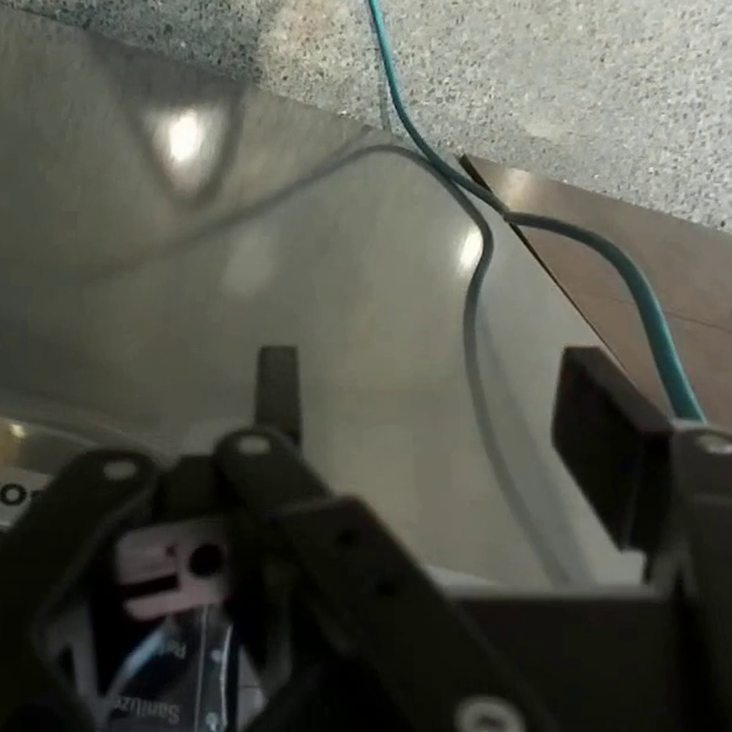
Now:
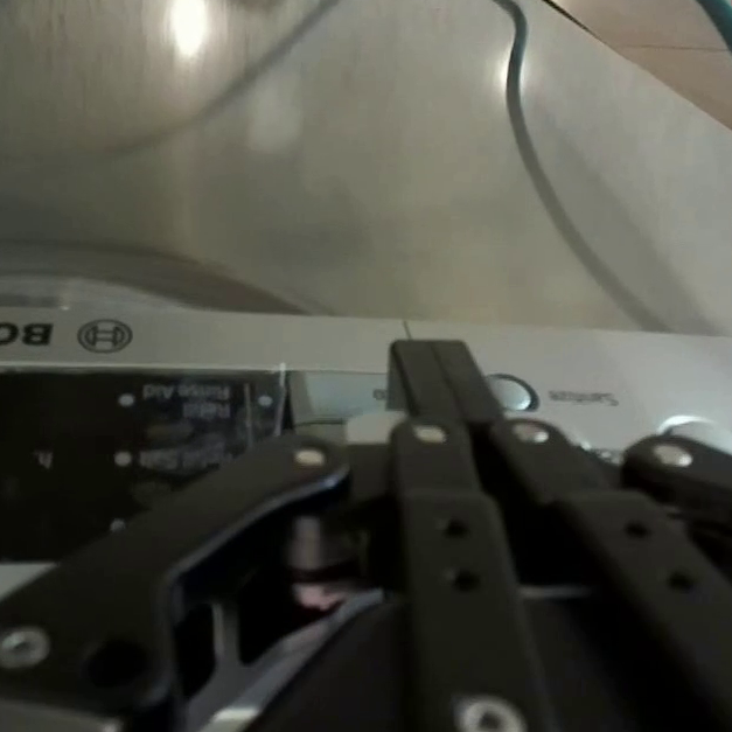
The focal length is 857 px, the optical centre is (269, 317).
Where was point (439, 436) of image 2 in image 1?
on the gripper
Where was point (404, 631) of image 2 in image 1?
on the gripper
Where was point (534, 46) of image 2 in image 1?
[495, 261]
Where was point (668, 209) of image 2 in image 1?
hidden
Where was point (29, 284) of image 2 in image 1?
[30, 433]
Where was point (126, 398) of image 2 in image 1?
hidden
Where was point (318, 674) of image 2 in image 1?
on the gripper
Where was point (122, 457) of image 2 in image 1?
hidden
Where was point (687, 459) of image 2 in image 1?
on the gripper
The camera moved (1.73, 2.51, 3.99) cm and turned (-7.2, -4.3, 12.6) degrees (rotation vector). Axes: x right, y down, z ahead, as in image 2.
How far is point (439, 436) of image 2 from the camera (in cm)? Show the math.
In image 1: it moves with the camera, so can't triangulate
Depth by eye ~ 12.9 cm
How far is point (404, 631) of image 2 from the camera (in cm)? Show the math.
In image 1: it moves with the camera, so can't triangulate
Depth by eye ~ 8.2 cm
